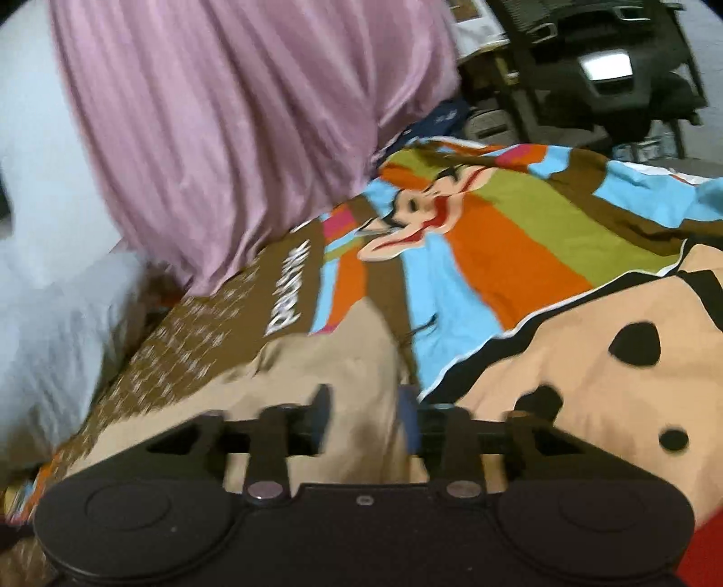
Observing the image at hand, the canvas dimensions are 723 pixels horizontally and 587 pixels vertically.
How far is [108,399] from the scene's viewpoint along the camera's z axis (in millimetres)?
677

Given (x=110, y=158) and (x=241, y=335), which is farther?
(x=110, y=158)

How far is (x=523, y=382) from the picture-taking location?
0.631ft

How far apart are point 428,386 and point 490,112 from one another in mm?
1007

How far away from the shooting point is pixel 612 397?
0.124 m

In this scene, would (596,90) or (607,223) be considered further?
(596,90)

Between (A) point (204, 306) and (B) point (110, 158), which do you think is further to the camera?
(B) point (110, 158)

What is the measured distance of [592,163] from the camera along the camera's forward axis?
0.330 m

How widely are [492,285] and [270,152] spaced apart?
108.0 cm

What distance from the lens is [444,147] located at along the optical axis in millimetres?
738

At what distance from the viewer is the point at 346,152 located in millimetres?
1169

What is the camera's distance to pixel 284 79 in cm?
101.4

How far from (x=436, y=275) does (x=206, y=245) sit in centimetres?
93.7

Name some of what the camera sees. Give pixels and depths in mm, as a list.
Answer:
- dark chair [601, 68]: 441 mm

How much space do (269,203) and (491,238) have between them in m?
0.944

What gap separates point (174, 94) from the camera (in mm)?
883

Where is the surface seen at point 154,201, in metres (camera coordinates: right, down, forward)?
(-0.829, -0.429, 1.088)

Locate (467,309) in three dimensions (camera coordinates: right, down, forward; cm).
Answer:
(9.5, -0.1, 31.0)
